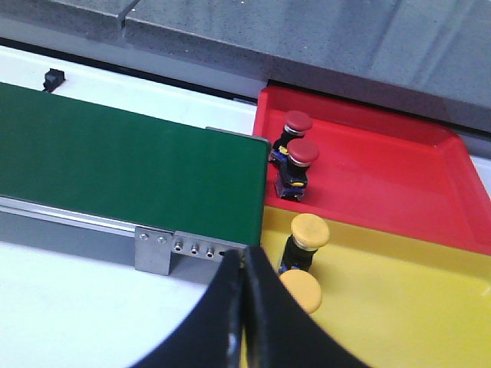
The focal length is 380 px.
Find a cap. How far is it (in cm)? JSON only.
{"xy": [302, 285], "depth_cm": 31.2}
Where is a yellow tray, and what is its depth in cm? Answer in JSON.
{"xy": [406, 302], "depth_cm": 40.3}
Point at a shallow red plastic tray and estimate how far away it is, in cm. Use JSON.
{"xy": [393, 172], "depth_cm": 55.5}
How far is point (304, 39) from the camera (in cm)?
60.1
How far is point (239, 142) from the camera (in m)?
0.43
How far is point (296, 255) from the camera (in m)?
0.36
